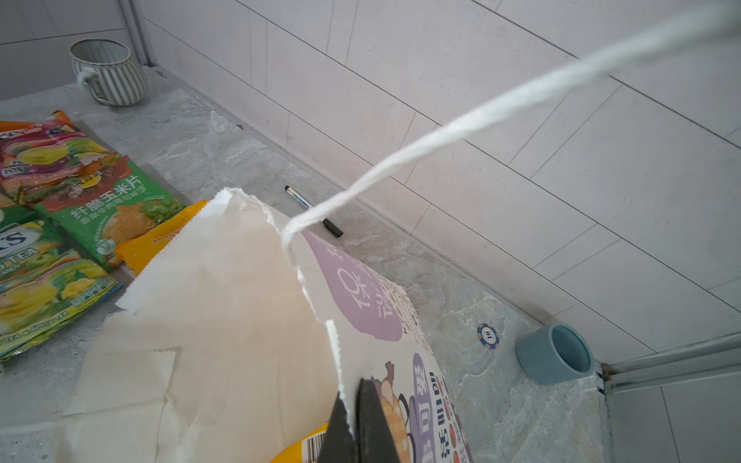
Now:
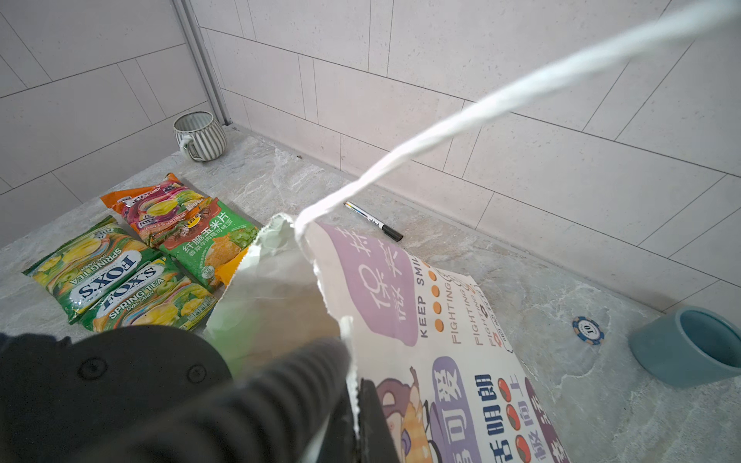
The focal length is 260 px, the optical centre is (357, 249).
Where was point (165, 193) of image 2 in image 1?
[50, 136]
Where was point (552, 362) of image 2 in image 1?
[458, 363]
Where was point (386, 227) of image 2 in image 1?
[327, 221]
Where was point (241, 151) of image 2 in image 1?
[167, 103]
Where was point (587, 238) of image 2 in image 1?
[498, 257]
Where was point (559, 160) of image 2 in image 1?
[486, 186]
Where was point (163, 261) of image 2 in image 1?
[40, 225]
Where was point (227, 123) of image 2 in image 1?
[150, 64]
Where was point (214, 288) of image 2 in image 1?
[114, 268]
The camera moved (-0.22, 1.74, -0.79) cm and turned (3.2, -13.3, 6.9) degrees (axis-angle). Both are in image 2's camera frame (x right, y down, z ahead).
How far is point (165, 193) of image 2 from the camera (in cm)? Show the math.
Match in image 1: (50, 136)
Lens distortion: small
With the camera's turn undone = (50, 136) rotated by (-3.2, 13.3, -6.9) degrees = (161, 200)
Shift in y = 200 − 193 = 7 px, too small to triangulate
Estimated depth ≈ 50.3 cm
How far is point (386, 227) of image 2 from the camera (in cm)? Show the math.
Match in image 1: (327, 221)
Lens distortion: small
With the camera's turn undone = (327, 221) rotated by (-3.2, 13.3, -6.9) degrees = (385, 236)
Shift in y = 236 − 227 = 9 px, too small to triangulate
Estimated depth ≈ 48.8 cm
